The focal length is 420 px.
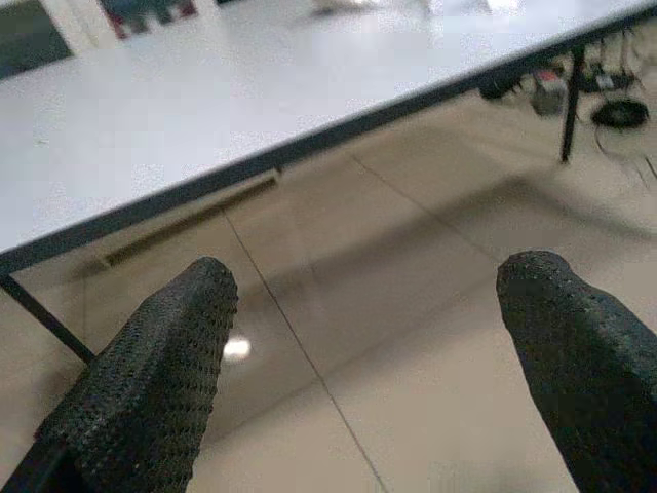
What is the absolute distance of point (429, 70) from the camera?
12.38 inches

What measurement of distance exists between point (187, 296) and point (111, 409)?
0.087 ft

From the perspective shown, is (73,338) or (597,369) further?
(73,338)

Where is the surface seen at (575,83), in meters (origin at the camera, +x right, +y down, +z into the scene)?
(0.668, -0.450, 1.120)

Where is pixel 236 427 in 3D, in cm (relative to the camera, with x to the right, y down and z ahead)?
(-20.0, 38.1, 87.9)

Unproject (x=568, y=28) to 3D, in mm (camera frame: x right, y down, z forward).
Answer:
(185, -171, 318)

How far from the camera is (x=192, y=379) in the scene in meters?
0.074

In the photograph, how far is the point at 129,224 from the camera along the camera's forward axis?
0.284m

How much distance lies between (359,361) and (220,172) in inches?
28.71

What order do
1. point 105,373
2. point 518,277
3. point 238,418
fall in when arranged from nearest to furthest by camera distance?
point 105,373
point 518,277
point 238,418

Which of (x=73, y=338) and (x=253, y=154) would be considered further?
(x=73, y=338)

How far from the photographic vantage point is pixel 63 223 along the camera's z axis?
26.6 centimetres

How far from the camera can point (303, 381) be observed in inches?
36.40

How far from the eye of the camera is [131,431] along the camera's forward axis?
0.187 ft

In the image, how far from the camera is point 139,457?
0.059 meters

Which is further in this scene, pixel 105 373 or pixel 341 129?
pixel 341 129

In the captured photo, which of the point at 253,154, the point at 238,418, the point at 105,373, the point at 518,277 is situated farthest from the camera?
the point at 238,418

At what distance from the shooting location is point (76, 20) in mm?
1067

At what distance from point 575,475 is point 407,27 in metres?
0.425

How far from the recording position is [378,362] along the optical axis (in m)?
0.914

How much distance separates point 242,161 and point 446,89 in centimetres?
15.8

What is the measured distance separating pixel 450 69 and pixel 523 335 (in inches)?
10.63

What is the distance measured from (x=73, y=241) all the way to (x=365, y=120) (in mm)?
217
